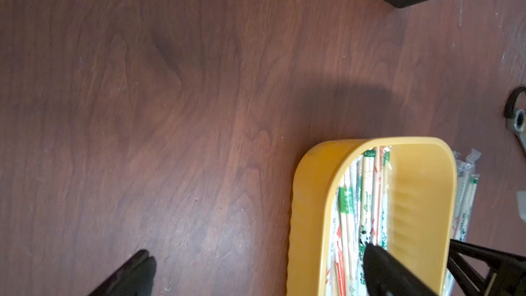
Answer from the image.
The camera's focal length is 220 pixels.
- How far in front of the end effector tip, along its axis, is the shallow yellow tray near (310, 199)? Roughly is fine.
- 0.07 m
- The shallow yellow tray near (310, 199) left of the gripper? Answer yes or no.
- No
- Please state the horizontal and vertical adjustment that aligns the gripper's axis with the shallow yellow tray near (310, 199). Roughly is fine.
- 0.04 m to the right, then 0.04 m down
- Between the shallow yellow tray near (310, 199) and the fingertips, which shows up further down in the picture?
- The fingertips
